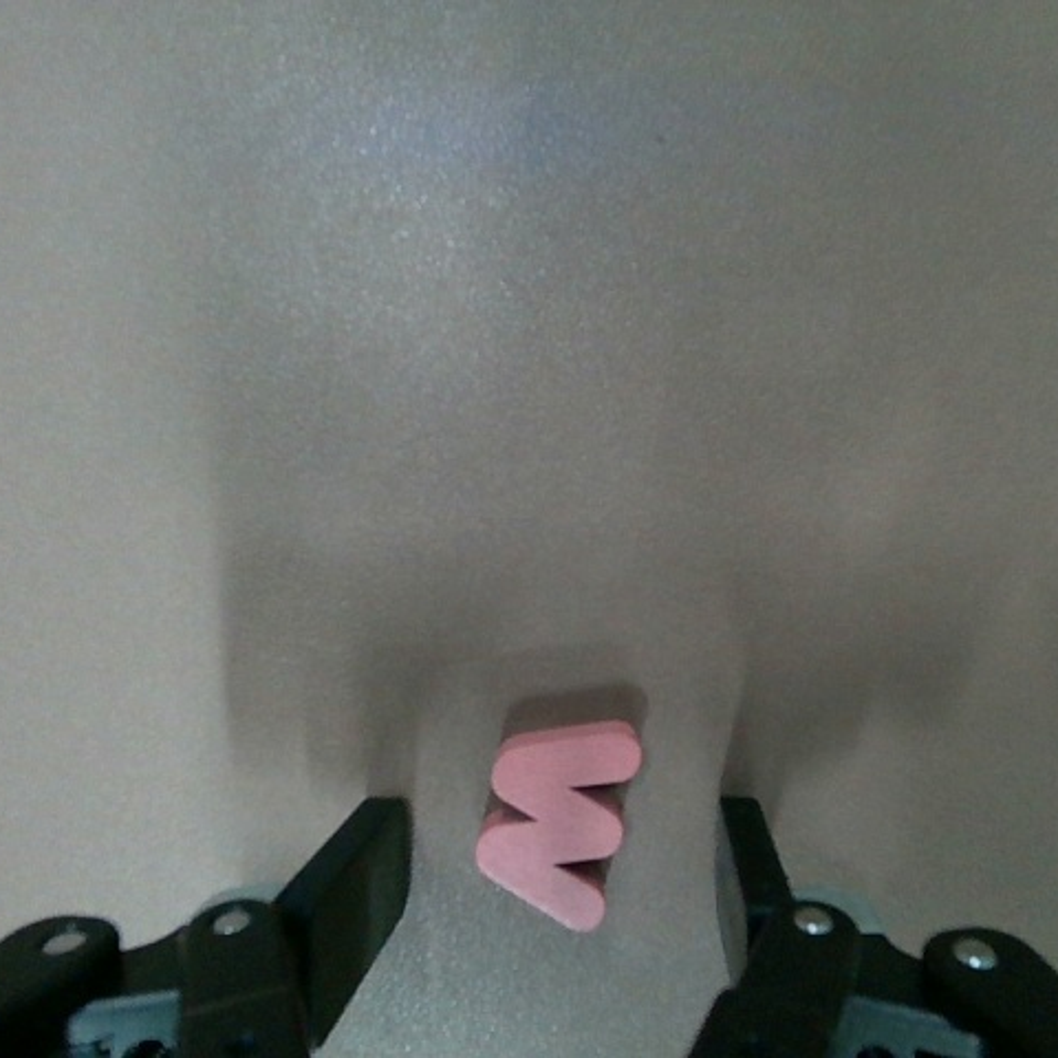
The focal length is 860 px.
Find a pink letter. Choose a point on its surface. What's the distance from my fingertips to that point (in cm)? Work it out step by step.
Where the fingertips would meet: pixel (559, 861), depth ≈ 16.4 cm
Pink letter: pixel (560, 823), depth ≈ 14.4 cm
Forward = object depth − fingertip depth = 14.4 − 16.4 = -2.0 cm
Right of the fingertips ≈ 0.2 cm
Down from the fingertips ≈ -1.4 cm
Distance = √(forward² + right² + down²) = √((-2.0)² + 0.2² + (-1.4)²) = 2.4 cm
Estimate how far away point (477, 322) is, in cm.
14.1
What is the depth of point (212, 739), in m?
0.148
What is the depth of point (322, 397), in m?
0.142
